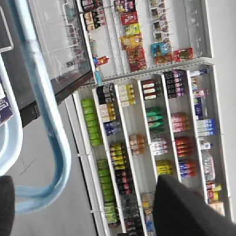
Prompt: Would moving the gripper 9.4 cm in its pointing direction leave it still before the light blue basket at x=2, y=148?
Response: yes

Prompt: Would the tool's pointing direction hit within 5 cm of the light blue basket at x=2, y=148?
Response: no

